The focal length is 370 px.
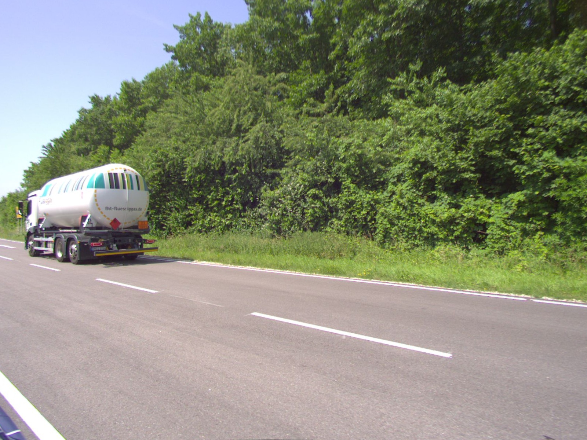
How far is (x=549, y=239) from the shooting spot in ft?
34.8

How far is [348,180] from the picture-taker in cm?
1544

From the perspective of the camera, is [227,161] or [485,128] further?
[227,161]

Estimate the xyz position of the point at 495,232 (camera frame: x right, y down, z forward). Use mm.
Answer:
(6213, 368, 11691)

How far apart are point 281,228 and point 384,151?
18.7 feet

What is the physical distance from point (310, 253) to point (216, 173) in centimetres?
913

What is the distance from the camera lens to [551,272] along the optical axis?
9410 mm

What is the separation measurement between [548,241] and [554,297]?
4.28 m

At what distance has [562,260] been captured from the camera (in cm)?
927

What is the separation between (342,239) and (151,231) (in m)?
6.64

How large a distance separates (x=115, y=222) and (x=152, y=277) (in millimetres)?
2765

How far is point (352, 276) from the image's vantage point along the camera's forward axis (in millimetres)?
10239

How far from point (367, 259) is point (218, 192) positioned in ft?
35.6

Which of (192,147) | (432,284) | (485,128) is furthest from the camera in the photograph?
(192,147)

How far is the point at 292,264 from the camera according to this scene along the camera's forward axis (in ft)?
38.5

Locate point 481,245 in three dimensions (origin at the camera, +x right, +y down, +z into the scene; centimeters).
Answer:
(610, 80, 1227)

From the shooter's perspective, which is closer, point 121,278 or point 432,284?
point 432,284

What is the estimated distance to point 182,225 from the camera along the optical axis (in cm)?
2283

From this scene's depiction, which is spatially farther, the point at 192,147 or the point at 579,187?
the point at 192,147

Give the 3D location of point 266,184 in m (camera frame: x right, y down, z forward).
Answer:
(-1.46, -1.85, 19.83)

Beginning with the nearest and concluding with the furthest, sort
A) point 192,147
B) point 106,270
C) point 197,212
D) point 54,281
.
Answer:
point 54,281
point 106,270
point 197,212
point 192,147

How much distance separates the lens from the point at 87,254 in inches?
482

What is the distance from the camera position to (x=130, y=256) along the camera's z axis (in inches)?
450
